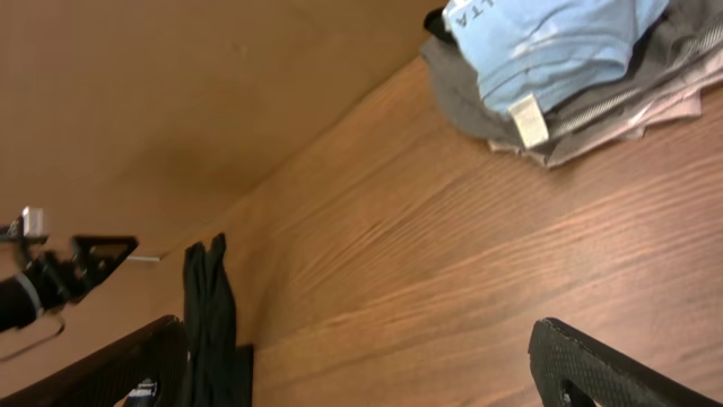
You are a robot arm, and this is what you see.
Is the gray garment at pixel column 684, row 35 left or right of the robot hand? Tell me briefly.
From what I can see, right.
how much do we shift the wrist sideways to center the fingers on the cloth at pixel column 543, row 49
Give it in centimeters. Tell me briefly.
My estimate is 18.0cm to the right.
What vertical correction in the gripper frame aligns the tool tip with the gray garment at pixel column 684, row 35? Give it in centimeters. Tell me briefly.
It's 7.1cm up.
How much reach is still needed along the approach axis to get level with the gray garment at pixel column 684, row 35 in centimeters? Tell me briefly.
The gray garment at pixel column 684, row 35 is 29.3cm ahead.
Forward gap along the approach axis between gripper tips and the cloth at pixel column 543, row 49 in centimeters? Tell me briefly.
31.7cm ahead.
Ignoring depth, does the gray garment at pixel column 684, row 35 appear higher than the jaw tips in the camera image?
Yes.
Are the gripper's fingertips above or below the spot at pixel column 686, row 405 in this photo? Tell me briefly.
The gripper's fingertips appear above the spot at pixel column 686, row 405 in the photo.
